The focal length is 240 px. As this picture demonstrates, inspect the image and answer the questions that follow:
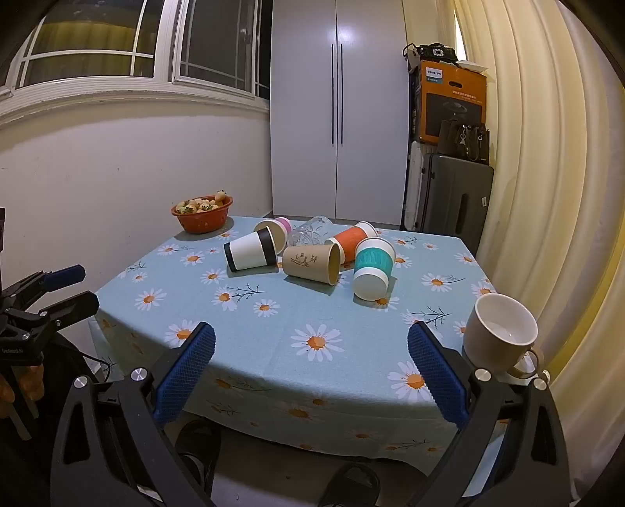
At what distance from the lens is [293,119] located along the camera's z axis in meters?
1.552

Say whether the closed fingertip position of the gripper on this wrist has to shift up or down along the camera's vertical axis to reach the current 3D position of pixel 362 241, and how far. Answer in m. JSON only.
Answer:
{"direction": "up", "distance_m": 0.067}

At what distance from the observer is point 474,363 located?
226mm

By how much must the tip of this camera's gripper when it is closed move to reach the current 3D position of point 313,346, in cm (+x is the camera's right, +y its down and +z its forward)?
(0.4, 7.4, 15.8)

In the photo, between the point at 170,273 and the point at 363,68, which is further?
the point at 363,68

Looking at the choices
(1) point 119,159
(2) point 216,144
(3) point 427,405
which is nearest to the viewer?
(3) point 427,405

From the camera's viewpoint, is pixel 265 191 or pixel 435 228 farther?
pixel 265 191

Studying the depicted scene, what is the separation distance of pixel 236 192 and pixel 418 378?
141.0 cm

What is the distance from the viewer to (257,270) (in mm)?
457

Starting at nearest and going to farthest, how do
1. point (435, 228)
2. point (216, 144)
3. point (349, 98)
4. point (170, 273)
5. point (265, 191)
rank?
1. point (170, 273)
2. point (216, 144)
3. point (435, 228)
4. point (349, 98)
5. point (265, 191)

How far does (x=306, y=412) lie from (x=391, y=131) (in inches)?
67.03

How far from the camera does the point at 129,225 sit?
2.219 ft

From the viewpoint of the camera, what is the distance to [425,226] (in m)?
1.246

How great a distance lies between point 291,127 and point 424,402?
180.4 centimetres

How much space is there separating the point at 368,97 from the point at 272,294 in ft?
5.248

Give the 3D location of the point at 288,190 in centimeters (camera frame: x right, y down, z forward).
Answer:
(-16.5, -54.2, 182.8)

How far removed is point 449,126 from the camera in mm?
991

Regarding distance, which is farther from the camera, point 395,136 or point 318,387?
point 395,136

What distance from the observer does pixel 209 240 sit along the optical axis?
58.3 centimetres

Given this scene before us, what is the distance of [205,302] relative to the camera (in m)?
0.364

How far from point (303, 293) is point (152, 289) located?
289 mm

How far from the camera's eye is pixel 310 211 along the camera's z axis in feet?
6.146

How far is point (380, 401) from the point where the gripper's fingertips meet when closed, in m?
0.162

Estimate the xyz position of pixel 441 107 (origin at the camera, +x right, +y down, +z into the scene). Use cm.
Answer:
(77.4, -89.0, 103.8)

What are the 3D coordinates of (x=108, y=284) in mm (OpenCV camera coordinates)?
(-443, 55, 390)

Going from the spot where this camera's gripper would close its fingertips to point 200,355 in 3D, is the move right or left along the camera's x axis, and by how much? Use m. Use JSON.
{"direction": "left", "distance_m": 0.050}

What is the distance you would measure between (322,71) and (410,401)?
1.868m
